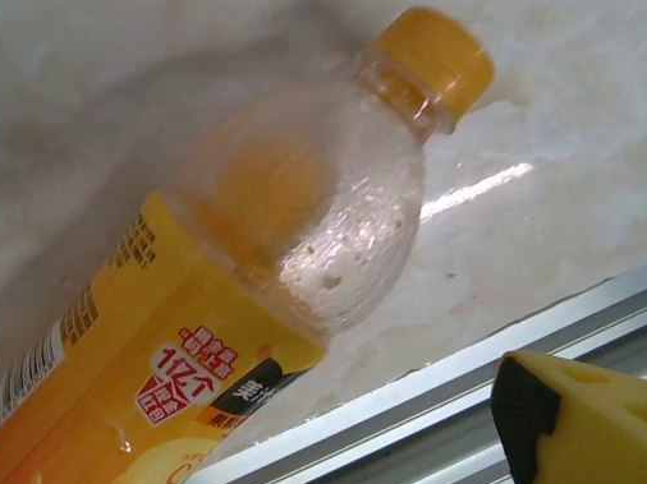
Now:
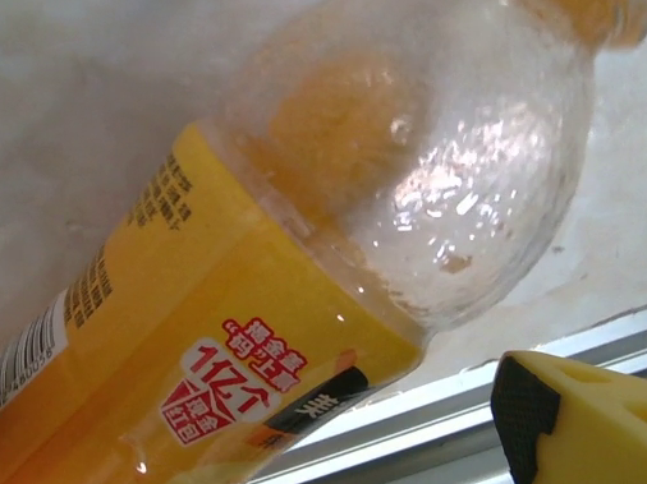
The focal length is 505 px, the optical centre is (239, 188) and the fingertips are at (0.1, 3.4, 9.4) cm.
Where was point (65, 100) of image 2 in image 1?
[58, 183]
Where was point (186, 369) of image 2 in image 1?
[154, 367]
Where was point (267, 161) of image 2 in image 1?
[208, 217]
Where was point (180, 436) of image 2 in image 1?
[151, 418]
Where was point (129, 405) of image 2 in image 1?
[113, 397]
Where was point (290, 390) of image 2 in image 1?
[228, 377]
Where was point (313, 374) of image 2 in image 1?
[243, 365]
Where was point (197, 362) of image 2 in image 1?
[162, 360]
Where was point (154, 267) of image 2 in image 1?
[130, 296]
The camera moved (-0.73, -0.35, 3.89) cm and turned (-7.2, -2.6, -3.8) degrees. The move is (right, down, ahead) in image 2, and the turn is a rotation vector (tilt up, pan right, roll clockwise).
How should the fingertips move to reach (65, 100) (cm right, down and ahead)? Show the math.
Match in image 1: (58, 183)
Lens distortion: small
With the camera's turn undone = (58, 183) rotated by (7.2, 2.6, 3.8) degrees = (85, 108)
Disparity in x = 85 - 65 = 20 px
Pixels from centre = 85 - 239 = -154 px
Depth = (focal length * move right - pixels from centre * move ahead) / disparity = (505 * (-0.73) - (-154) * 3.89) / 20 = (-368.65 - (-599.06)) / 20 = 230.41 / 20 = 11.5 cm
Right of the camera = (x - centre x) * depth / focal length = (65 - 239) * 11.5 / 505 = -4.0 cm
Down from the camera = (y - centre y) * depth / focal length = (100 - 188) * 11.5 / 505 = -2.0 cm
From the fingertips = (right, down, depth) - fingertips = (-4.0, -2.0, 11.5) - (0.1, 3.4, 9.4) = (-4.1, -5.4, 2.1) cm
Between the fingers? no
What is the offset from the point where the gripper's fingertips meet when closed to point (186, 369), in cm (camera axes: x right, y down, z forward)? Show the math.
Match in image 1: (154, 367)
Lens distortion: small
With the camera's turn undone = (154, 367) rotated by (7.2, 2.6, 3.8) degrees = (171, 292)
Disparity in y = 292 - 369 = -77 px
Pixels from centre = 292 - 188 = 104 px
Depth = (focal length * move down - pixels from centre * move ahead) / disparity = (505 * (-0.35) - 104 * 3.89) / (-77) = (-176.75 - 404.56) / (-77) = -581.31 / (-77) = 7.5 cm
Right of the camera = (x - centre x) * depth / focal length = (186 - 239) * 7.5 / 505 = -0.8 cm
Down from the camera = (y - centre y) * depth / focal length = (369 - 188) * 7.5 / 505 = 2.7 cm
From the fingertips = (right, down, depth) - fingertips = (-0.8, 2.7, 7.5) - (0.1, 3.4, 9.4) = (-0.9, -0.7, -1.9) cm
Between the fingers? maybe
